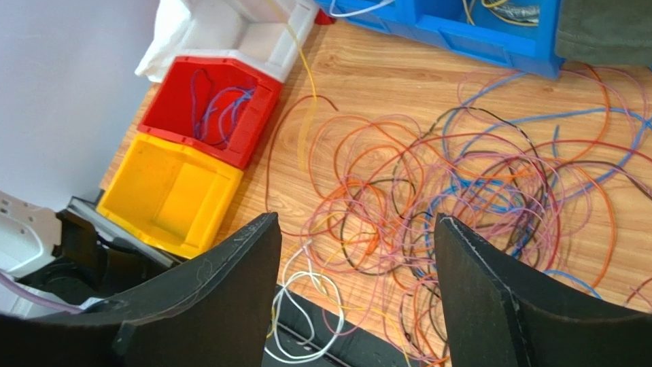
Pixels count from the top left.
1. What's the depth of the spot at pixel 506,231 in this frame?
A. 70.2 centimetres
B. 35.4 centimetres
B.
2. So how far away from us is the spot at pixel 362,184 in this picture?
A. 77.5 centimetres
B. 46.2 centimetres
B.
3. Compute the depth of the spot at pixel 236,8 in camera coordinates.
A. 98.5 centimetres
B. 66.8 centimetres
B.
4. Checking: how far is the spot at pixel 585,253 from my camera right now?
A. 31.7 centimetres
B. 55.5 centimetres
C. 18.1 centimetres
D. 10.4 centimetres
A.
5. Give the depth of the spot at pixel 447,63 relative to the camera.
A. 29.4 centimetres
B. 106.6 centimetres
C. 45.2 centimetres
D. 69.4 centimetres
C.
